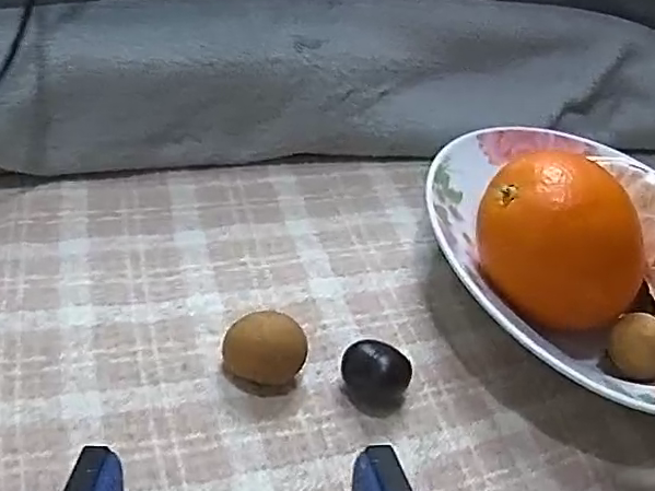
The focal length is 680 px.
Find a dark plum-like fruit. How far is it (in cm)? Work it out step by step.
Position in the image: (376, 371)
Edge pixels: (341, 364), (409, 383)
Size in pixels = √((409 − 341)² + (383 − 364)²) = 71 px
True size ≈ 2.4 cm
Depth = focal length × true size / size in pixels = 680 × 2.4 / 71 = 23.0 cm
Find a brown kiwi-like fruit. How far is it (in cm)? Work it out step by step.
Position in the image: (264, 349)
Edge pixels: (221, 343), (307, 360)
Size in pixels = √((307 − 221)² + (360 − 343)²) = 88 px
True size ≈ 2.9 cm
Depth = focal length × true size / size in pixels = 680 × 2.9 / 88 = 22.4 cm
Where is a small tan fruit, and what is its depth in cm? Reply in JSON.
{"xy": [639, 343], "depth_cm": 22.3}
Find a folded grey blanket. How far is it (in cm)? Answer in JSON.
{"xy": [143, 12], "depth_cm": 28.3}
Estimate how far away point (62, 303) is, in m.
0.245
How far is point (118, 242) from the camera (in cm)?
27.3
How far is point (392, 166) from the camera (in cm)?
33.5
